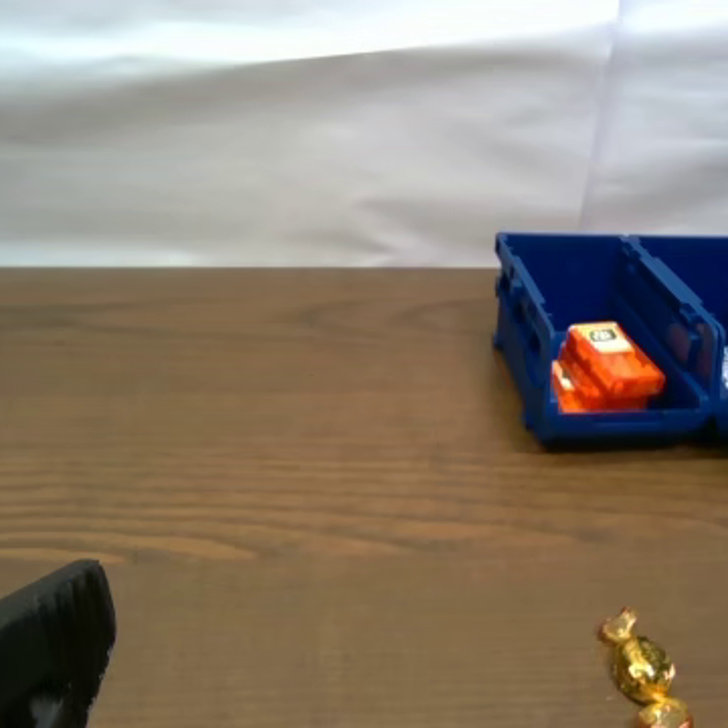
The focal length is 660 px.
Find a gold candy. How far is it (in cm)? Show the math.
Pixel: (642, 668)
Edge pixels: (619, 690), (670, 661)
Apparent span = √((670 − 619)² + (690 − 661)²) = 59 px
Physical span ≈ 2.4 cm
Distance = focal length × physical span / apparent span = 660 × 2.4 / 59 = 26.8 cm
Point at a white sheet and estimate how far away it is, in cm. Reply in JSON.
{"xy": [21, 132], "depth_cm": 52.5}
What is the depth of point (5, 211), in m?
0.56
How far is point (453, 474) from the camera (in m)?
0.37
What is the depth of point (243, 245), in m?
0.59
